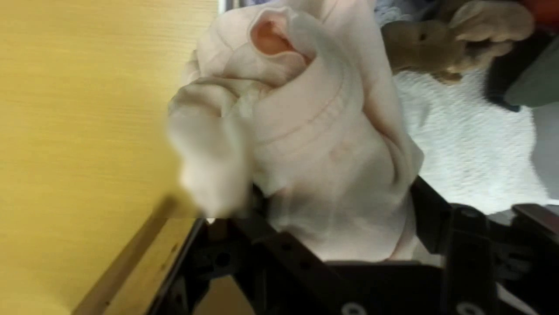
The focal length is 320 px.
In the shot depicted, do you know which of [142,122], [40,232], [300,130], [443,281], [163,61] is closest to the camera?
[443,281]

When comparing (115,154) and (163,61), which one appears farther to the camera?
(115,154)

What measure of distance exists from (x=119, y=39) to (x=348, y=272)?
0.479 meters

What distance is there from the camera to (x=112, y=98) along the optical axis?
1.627 feet

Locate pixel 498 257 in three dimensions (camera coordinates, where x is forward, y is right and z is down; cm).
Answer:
(10.9, 7.4, 3.4)

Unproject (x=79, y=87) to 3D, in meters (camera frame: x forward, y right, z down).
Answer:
(0.491, -0.307, -0.108)

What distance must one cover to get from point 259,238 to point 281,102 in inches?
3.21

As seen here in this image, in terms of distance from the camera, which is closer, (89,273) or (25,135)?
(25,135)

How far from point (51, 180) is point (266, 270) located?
0.638 metres

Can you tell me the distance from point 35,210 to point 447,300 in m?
0.748

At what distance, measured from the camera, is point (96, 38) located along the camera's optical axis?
453 millimetres

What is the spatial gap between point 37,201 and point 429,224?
70.2 centimetres

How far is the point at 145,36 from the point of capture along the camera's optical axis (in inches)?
17.62

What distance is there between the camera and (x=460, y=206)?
129 millimetres

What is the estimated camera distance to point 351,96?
162mm

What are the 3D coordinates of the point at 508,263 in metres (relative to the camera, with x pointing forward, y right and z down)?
(0.115, 0.082, 0.038)

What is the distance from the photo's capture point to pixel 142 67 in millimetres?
469

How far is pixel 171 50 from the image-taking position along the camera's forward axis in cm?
45.4

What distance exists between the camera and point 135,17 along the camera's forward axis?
0.436 m

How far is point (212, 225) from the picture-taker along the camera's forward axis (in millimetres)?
120

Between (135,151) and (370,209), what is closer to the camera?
(370,209)

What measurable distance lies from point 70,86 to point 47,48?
0.190 ft

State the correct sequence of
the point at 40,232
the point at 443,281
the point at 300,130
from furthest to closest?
the point at 40,232, the point at 300,130, the point at 443,281
